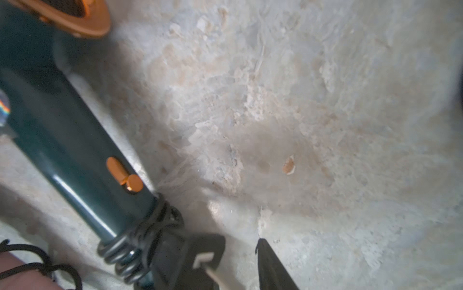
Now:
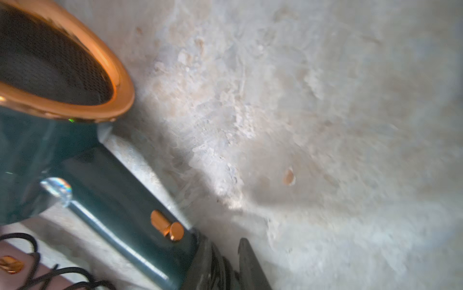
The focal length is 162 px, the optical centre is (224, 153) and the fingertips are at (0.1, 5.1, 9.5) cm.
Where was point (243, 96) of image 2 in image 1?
[258, 76]
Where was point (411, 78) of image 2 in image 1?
[410, 86]
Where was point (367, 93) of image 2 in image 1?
[372, 93]
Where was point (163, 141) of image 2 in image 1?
[165, 110]
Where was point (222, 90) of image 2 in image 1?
[238, 67]
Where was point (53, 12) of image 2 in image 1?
out of view
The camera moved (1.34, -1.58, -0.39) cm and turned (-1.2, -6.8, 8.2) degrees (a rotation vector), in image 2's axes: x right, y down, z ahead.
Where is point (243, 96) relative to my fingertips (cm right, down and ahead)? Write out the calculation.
In image 1: (258, 76)
Lens distortion: small
Corrected for the turn = (258, 76) rotated by (1.2, 6.8, -8.2) degrees = (267, 64)
Disparity in y = 64 - 96 = -32 px
Pixels from centre = 64 - 153 = -89 px
Depth = (focal length · move down - pixels from centre · move ahead) / disparity = (162 · (-1.58) - (-89) · (-0.39)) / (-32) = (-255.96 - 34.71) / (-32) = -290.67 / (-32) = 9.1 cm
Right of the camera ≈ 1.1 cm
Down from the camera ≈ -3.0 cm
From the fingertips = (right, down, depth) - fingertips = (1.1, -3.0, 9.1) - (0.1, 5.1, 9.5) = (1.0, -8.1, -0.4) cm
If I closed now, would that point be between the fingertips? no
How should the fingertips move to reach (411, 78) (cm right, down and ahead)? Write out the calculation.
In image 1: (410, 86)
Lens distortion: small
Corrected for the turn = (410, 86) rotated by (1.2, 6.8, -8.2) degrees = (450, 39)
Disparity in x = 450 - 411 = 39 px
Pixels from centre = 450 - 224 = 226 px
Depth = (focal length · move right - pixels from centre · move ahead) / disparity = (162 · 1.34 - 226 · (-0.39)) / 39 = (217.08 - (-88.14)) / 39 = 305.22 / 39 = 7.8 cm
Right of the camera ≈ 9.0 cm
Down from the camera ≈ -3.4 cm
From the fingertips = (right, down, depth) - fingertips = (9.0, -3.4, 7.8) - (0.1, 5.1, 9.5) = (8.9, -8.5, -1.7) cm
If I closed now, would that point be between the fingertips? no
